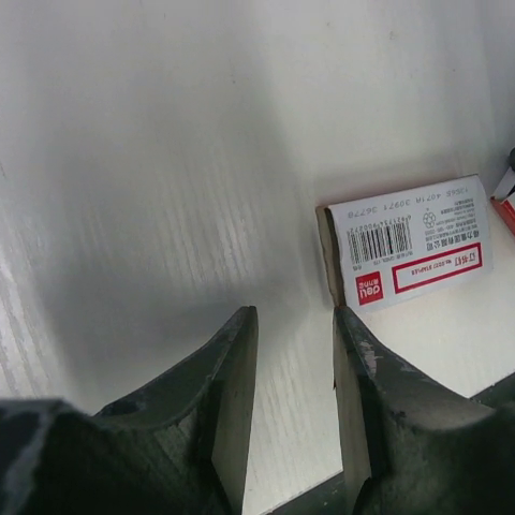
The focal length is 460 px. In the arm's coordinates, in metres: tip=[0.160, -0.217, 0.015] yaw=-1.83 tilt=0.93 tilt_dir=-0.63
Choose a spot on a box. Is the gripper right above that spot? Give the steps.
Box: at (405, 238)
Where the gripper would land: (282, 313)
Offset right in the picture ≈ 0.043 m
Offset up in the picture ≈ 0.025 m
Picture right, in the arm's axes = (cos(yaw), sin(yaw)) = (cos(-1.83), sin(-1.83)) = (-0.256, -0.967)
Picture up, in the arm's axes = (-sin(yaw), cos(yaw)) = (0.967, -0.256)
Move = offset right × picture right + offset up × picture up = 0.043 × (-0.256, -0.967) + 0.025 × (0.967, -0.256) = (0.013, -0.048) m
New position = tip + move = (0.160, -0.217) + (0.013, -0.048) = (0.173, -0.265) m
Distance to move = √(0.013² + (-0.048)²) = 0.050 m
Lined up (within 0.02 m)? 0.050 ≥ 0.02, so no
